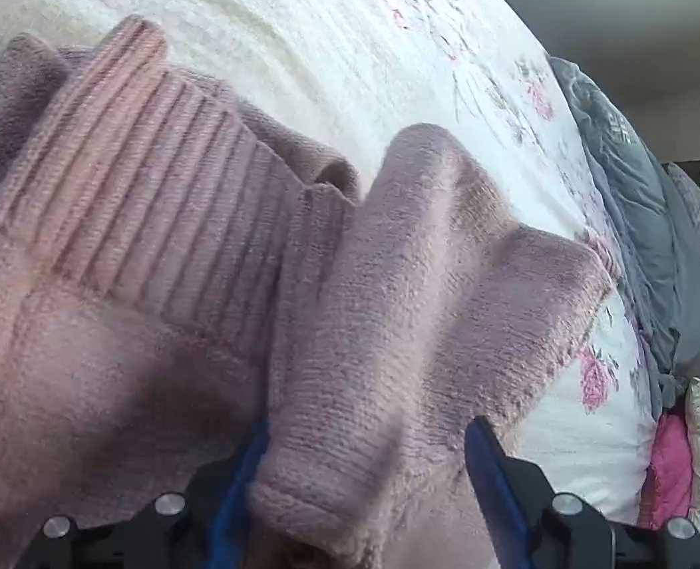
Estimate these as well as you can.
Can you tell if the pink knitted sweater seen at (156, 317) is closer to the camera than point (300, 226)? Yes
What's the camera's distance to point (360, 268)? 11.7cm
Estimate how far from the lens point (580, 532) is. 5.8cm
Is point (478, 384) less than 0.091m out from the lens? No
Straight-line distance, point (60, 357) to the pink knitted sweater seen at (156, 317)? 2.9cm
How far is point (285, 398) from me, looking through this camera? 10.1cm
